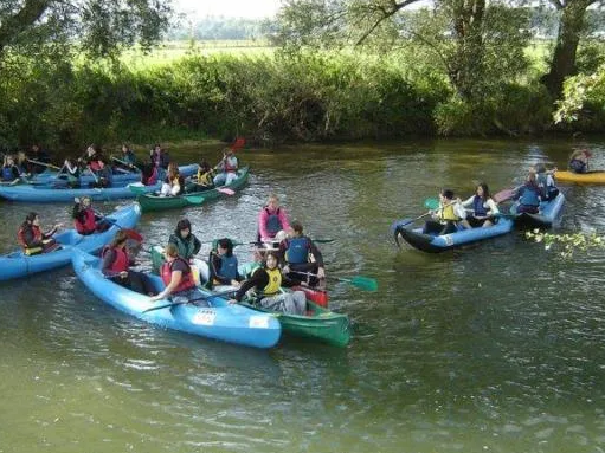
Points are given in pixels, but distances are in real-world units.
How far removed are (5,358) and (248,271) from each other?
12.3 feet

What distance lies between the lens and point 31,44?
18858 mm

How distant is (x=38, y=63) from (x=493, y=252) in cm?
1321

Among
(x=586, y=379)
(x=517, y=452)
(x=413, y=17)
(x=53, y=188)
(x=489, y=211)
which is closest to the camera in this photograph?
(x=517, y=452)

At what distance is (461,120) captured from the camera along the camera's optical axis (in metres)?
29.5

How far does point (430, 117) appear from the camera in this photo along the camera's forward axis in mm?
30515

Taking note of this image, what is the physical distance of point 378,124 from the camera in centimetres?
2998

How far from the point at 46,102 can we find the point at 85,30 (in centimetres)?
282

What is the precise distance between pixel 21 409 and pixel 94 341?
1931mm

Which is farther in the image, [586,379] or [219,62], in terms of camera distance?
[219,62]

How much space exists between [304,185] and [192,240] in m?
9.03

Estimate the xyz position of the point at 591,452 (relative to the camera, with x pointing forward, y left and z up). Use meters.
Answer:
(7.42, -2.89, -2.26)

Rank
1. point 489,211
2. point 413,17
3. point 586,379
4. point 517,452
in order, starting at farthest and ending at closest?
point 413,17 > point 489,211 > point 586,379 > point 517,452

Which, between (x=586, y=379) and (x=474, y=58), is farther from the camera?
(x=474, y=58)

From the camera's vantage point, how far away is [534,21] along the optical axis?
26874 millimetres

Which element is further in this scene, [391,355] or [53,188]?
[53,188]

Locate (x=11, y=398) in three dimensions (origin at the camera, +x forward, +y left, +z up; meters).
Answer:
(8.32, 3.38, -1.99)

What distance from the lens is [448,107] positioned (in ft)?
95.7

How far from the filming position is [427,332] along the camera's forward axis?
1027cm

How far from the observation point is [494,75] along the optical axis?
27208 mm

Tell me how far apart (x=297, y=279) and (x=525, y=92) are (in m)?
22.0

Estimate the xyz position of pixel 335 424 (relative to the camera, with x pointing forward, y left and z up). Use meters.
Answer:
(7.91, -0.36, -2.14)

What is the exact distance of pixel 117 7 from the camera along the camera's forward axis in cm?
2094
